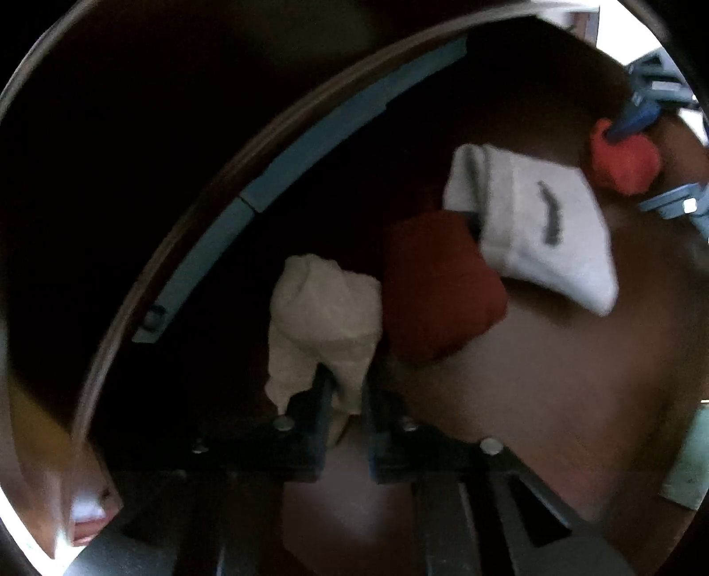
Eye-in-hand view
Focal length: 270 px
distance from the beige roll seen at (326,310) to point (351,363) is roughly 23 millimeters
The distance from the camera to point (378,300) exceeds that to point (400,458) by 44 millimeters.
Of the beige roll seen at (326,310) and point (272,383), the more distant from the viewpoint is point (272,383).
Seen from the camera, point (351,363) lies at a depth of 103 millimeters.
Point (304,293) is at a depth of 98 millimeters.
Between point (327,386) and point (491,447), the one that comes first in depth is point (491,447).
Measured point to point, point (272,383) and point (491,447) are 96 millimeters apart.
